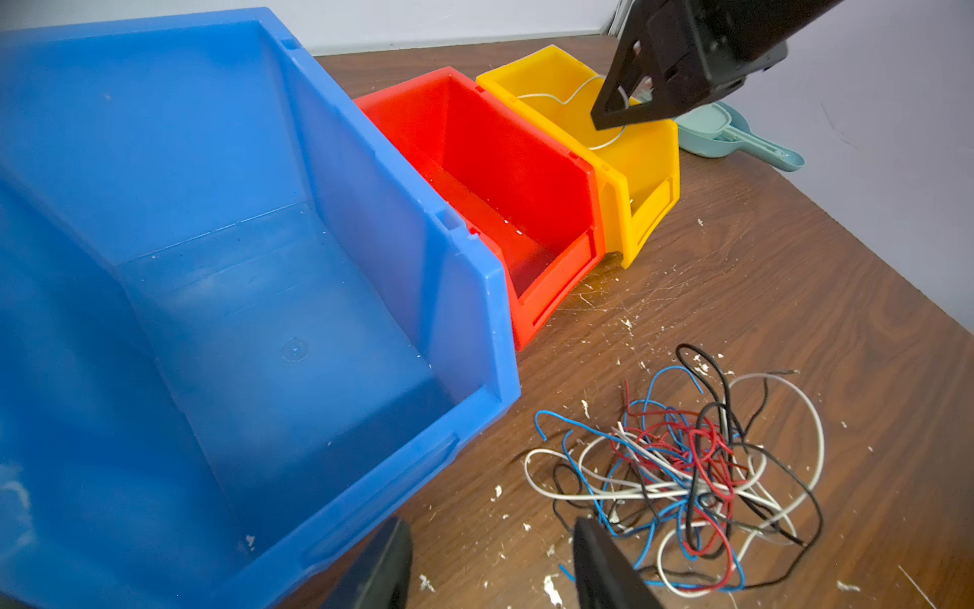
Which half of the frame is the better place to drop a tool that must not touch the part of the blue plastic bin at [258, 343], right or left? right
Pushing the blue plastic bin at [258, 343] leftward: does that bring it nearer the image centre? no
